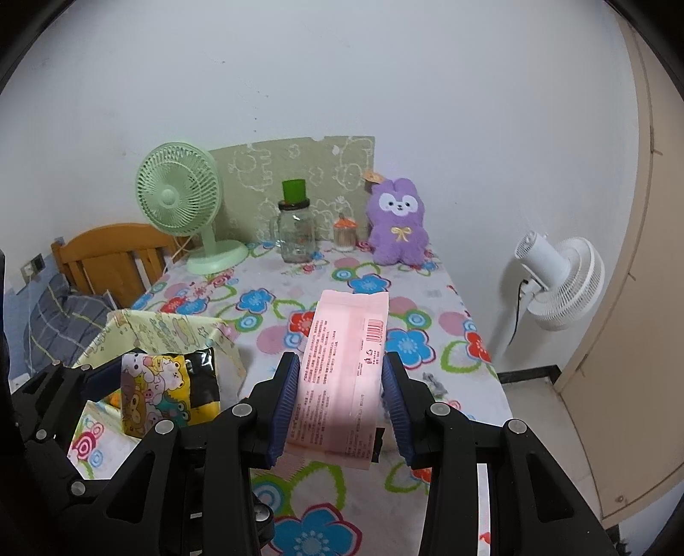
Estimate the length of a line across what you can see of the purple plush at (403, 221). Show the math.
True size ≈ 12.2 cm
Edges: (371, 225), (423, 220)
Size in the image = √((423 − 371)² + (225 − 220)²) = 52 px
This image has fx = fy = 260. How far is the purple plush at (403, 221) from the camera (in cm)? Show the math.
Distance = focal length × true size ÷ size in the image = 260 × 12.2 ÷ 52 = 61.0 cm
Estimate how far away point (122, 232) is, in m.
0.68
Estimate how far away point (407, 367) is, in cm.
34.2
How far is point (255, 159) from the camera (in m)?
0.61
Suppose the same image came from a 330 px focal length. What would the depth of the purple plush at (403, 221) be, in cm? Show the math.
Distance = focal length × true size ÷ size in the image = 330 × 12.2 ÷ 52 = 77.4 cm
